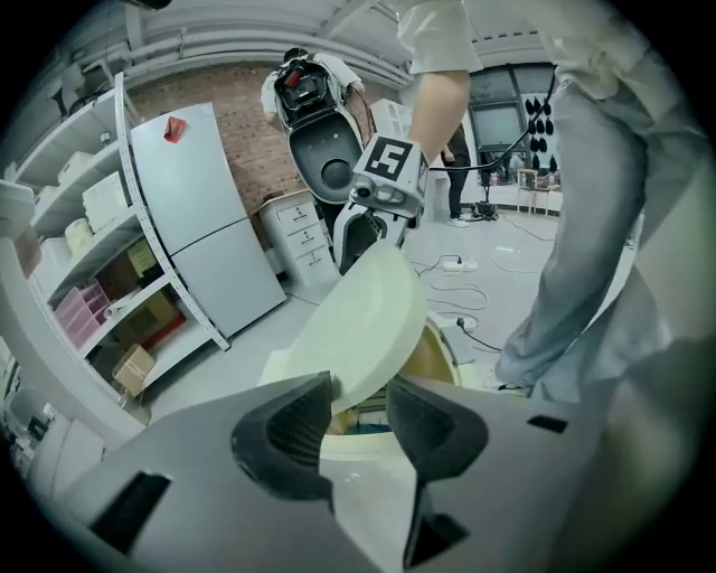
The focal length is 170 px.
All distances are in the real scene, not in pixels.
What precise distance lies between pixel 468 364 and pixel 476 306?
74.2cm

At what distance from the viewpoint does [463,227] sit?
1.711m

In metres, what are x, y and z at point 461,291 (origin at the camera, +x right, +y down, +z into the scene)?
(0.599, 0.011, 0.870)

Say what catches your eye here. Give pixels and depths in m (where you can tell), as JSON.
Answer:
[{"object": "lid", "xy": [358, 326]}, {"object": "bin", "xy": [431, 359], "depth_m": 0.234}]

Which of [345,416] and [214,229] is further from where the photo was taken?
[214,229]

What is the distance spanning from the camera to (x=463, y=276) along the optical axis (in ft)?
3.189

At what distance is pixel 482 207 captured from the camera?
1.888 meters

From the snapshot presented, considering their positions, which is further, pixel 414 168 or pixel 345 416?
pixel 345 416

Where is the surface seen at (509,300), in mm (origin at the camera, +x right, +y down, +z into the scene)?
(800, 57, 702)

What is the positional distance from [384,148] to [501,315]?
86.6 cm

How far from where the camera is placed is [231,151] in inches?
41.93

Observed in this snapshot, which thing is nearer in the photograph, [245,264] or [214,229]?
[214,229]

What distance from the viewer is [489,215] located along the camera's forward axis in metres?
1.834

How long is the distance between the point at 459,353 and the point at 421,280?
94.3 centimetres

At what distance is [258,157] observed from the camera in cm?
125.1

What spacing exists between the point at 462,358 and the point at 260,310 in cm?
123.0

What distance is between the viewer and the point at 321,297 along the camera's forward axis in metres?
1.226

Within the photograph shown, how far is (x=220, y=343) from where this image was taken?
0.908m
